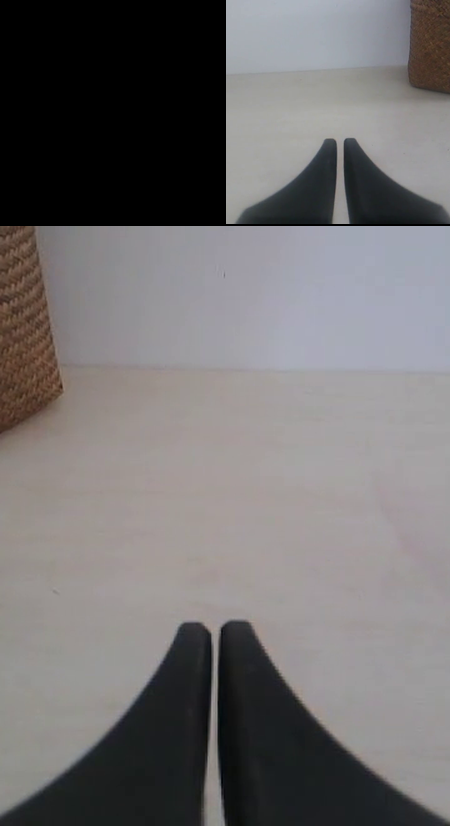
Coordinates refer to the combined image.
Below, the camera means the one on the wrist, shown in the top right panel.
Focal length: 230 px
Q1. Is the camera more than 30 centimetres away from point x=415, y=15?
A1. Yes.

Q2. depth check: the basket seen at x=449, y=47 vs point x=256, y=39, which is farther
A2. Point x=256, y=39 sits farther back.

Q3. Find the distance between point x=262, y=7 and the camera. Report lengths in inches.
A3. Looks like 22.7 inches.

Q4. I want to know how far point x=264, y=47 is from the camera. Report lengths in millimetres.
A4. 641 millimetres from the camera.

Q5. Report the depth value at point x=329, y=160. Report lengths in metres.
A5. Roughly 0.087 metres.

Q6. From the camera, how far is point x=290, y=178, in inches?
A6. The depth is 13.9 inches.

